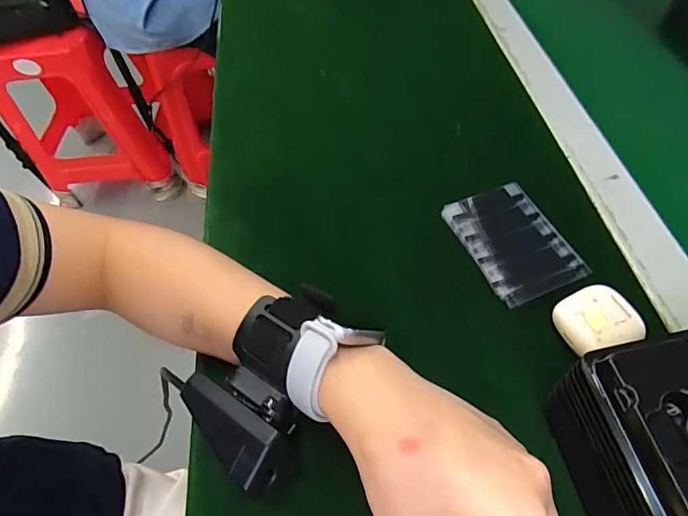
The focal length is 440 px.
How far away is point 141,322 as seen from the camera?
286mm

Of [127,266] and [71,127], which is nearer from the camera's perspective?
[127,266]

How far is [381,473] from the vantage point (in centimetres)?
19.0

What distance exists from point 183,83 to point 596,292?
129.8 centimetres

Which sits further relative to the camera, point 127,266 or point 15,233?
point 127,266

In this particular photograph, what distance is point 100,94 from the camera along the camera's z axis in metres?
1.246

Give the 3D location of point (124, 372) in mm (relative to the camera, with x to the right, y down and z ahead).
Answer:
(-348, 184, 738)

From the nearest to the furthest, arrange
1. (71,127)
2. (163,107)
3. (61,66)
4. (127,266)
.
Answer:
(127,266)
(61,66)
(163,107)
(71,127)

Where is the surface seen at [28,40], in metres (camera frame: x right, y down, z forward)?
(-0.717, -0.498, 1.070)

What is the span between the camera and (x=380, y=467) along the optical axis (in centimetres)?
19.0

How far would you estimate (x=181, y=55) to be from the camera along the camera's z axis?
103.1 centimetres

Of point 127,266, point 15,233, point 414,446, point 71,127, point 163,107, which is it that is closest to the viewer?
point 414,446

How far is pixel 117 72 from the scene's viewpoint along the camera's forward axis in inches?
51.75

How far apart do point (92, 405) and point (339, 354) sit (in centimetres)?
66.7

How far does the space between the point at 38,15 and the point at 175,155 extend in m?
0.433

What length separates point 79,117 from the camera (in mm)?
1479

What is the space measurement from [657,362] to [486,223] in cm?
16.6

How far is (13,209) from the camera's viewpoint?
25.4 cm

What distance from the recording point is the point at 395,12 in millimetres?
674

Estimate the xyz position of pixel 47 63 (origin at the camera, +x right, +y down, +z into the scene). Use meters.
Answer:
(-0.684, -0.453, 1.084)

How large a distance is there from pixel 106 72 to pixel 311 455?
4.325 ft

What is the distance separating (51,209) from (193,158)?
3.580 ft
